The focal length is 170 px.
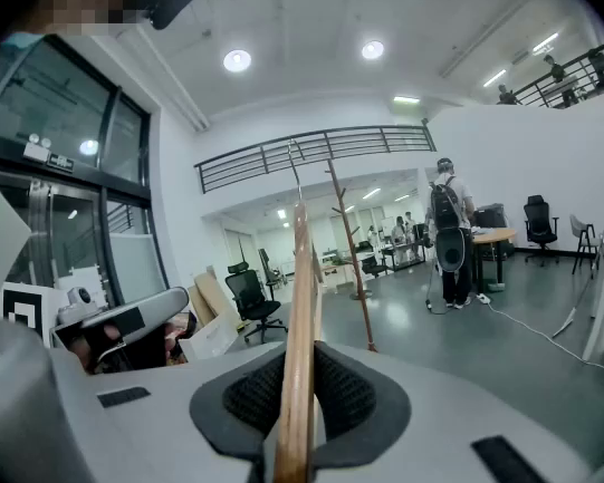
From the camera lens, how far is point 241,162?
12.673ft

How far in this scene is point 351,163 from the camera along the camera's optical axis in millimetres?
3841

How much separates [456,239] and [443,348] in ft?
3.59

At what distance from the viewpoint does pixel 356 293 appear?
3.14 m

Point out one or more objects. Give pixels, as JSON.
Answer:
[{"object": "hanger", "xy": [298, 340]}, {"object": "coat stand", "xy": [352, 250]}]

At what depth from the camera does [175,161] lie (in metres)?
2.95

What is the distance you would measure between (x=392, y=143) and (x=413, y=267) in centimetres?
347.5

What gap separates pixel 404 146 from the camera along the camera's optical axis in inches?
162.52

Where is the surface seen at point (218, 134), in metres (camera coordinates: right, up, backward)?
(-2.222, 2.903, -3.897)

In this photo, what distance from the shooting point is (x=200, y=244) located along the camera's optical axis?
3385mm

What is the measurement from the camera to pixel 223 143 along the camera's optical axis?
3.89 meters

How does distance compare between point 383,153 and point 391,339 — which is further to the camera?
point 383,153

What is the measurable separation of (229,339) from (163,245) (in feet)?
6.33

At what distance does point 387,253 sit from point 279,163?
3533 mm

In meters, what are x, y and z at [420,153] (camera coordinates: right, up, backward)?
(3.334, 2.573, -3.970)

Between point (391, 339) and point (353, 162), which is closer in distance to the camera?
point (391, 339)

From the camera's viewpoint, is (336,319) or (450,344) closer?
(450,344)

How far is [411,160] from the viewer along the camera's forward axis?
393.3 centimetres
